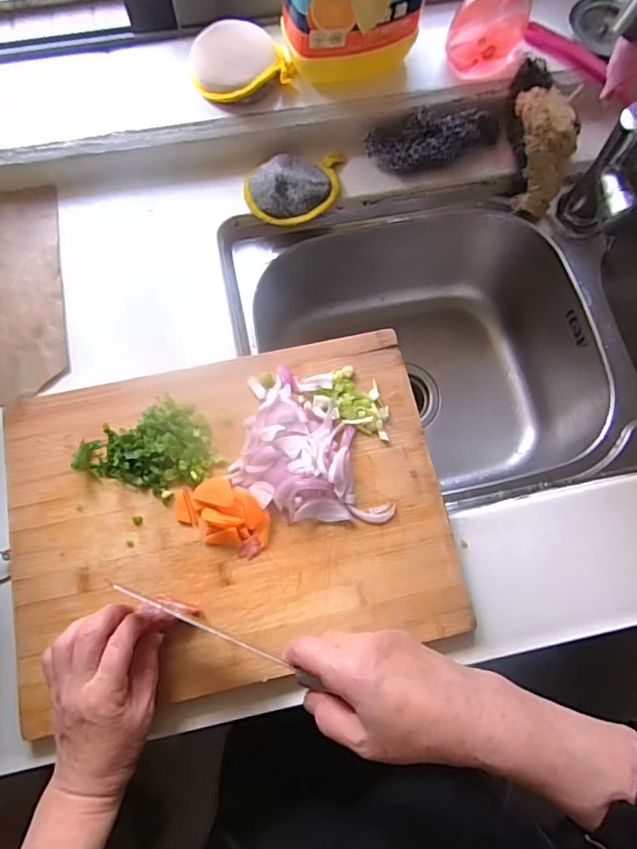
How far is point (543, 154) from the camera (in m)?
0.58
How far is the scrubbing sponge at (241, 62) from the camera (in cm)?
57.1
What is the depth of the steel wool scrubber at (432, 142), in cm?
61.0
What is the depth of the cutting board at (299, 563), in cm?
47.7
